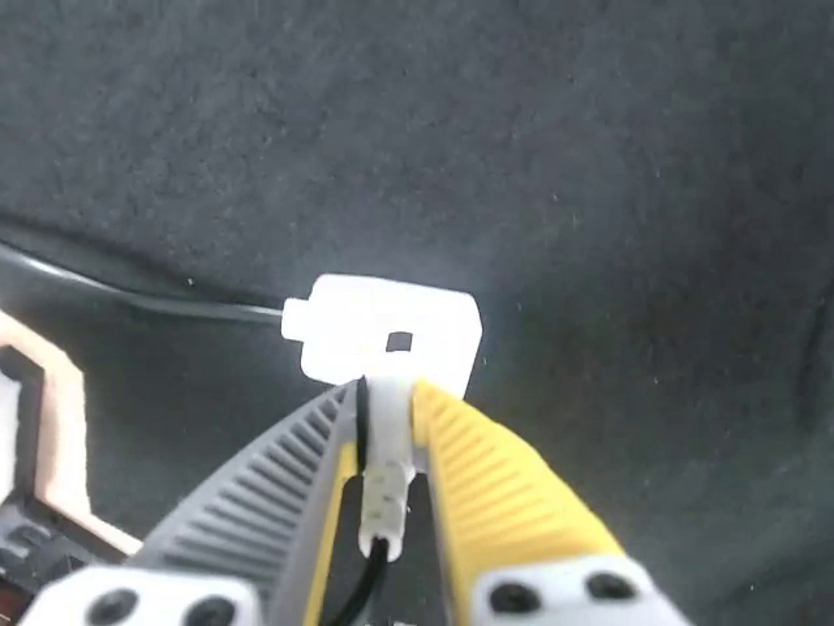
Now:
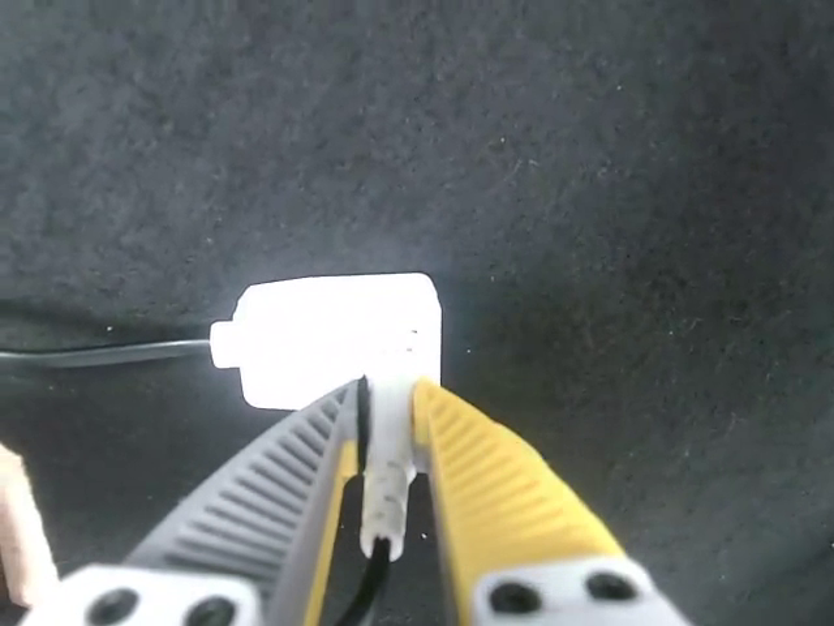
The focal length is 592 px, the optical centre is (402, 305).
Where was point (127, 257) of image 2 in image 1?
[221, 227]
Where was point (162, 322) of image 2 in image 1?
[235, 286]
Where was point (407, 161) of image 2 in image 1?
[471, 197]
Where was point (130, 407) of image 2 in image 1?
[189, 351]
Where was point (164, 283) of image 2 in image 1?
[246, 255]
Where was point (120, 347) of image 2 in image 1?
[195, 300]
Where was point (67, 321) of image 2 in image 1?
[156, 269]
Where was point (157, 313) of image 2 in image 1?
[233, 278]
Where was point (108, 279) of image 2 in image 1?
[201, 242]
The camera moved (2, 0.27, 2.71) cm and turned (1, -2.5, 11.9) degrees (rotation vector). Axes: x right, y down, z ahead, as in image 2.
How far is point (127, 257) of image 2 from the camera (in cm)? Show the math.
Same point in image 1: (221, 227)
Lens distortion: small
Without the rotation = (221, 227) rotated by (-1, 2.5, -11.9) degrees = (238, 274)
Disparity in x = 238 − 127 = 111 px
Pixels from centre = 238 − 402 = -164 px
Depth = (focal length × move right − pixels from centre × move ahead) / disparity = (592 × 2 − (-164) × 2.71) / 111 = (1184 − (-444.44)) / 111 = 1628.44 / 111 = 14.7 cm
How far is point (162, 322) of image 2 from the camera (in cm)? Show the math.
Same point in image 1: (235, 286)
Lens distortion: small
Without the rotation = (235, 286) rotated by (-1, 2.5, -11.9) degrees = (263, 328)
Disparity in x = 263 − 162 = 101 px
Pixels from centre = 263 − 402 = -139 px
Depth = (focal length × move right − pixels from centre × move ahead) / disparity = (592 × 2 − (-139) × 2.71) / 101 = (1184 − (-376.69)) / 101 = 1560.69 / 101 = 15.5 cm
